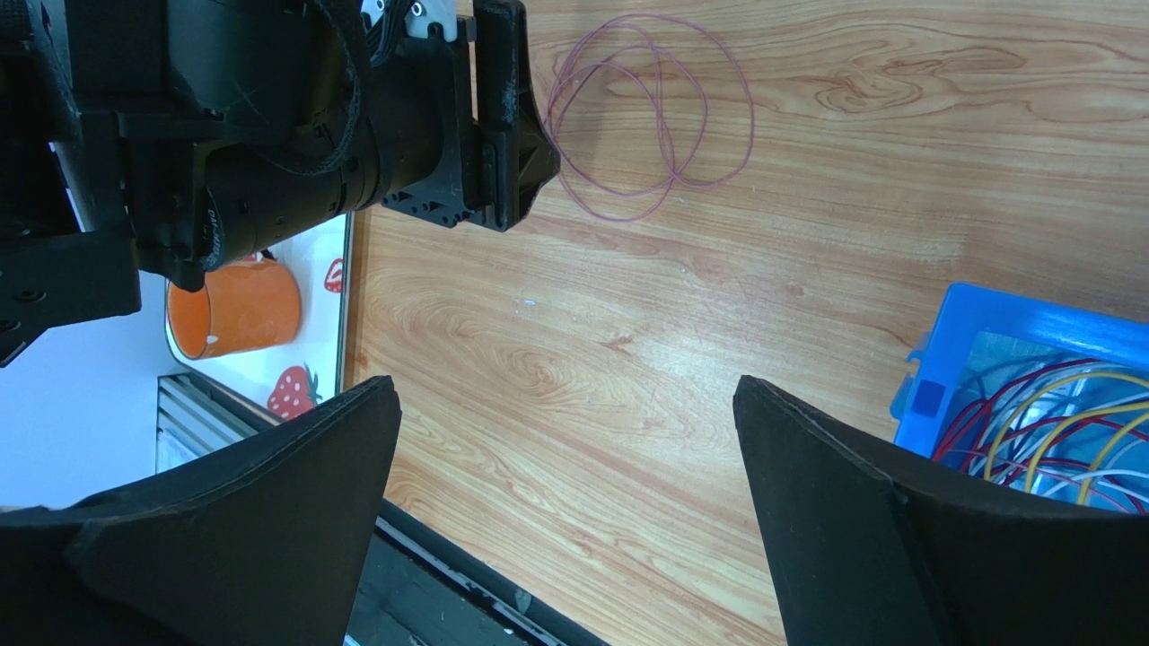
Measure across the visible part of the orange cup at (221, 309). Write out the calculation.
Physical span ≈ 11.9 cm
Edges: (169, 320), (299, 295)
Span in pixels = √((299 - 169)² + (320 - 295)²) = 132 px
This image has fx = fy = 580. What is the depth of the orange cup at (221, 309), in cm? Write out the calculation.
Depth = focal length × physical span / span in pixels = 580 × 11.9 / 132 = 52.3 cm
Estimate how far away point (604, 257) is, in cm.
36.8
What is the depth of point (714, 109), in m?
0.32
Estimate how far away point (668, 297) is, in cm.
34.5
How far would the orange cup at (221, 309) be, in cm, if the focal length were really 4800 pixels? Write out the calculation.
Depth = focal length × physical span / span in pixels = 4800 × 11.9 / 132 = 432.7 cm
